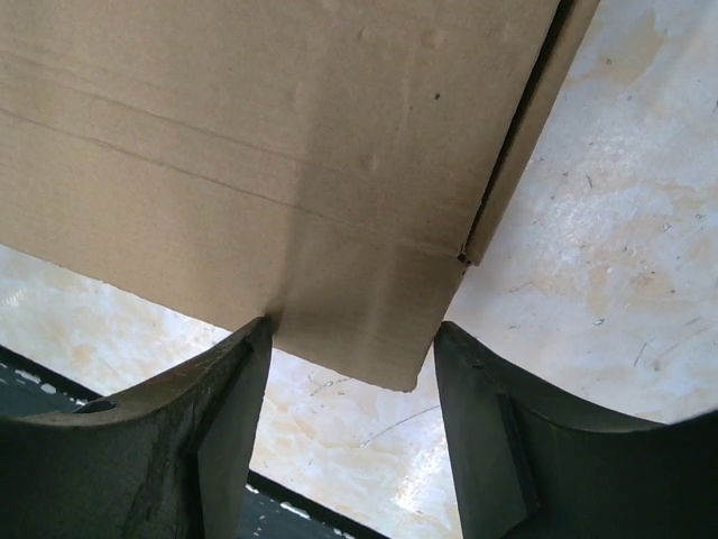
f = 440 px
The point at (362, 517) lies at roughly 27 cm from the camera.
The point at (162, 212) is at a depth of 14 cm.
The estimated distance from the point at (613, 284) to the box at (282, 135) is 14 cm.
As for the point at (254, 265) and the point at (613, 284), the farther away is the point at (613, 284).
The point at (641, 253) and the box at (282, 135) differ in depth, and the closer of them is the box at (282, 135).
The camera sees the point at (540, 295) at a depth of 18 cm.
The scene depth at the point at (552, 84) is 10 cm.
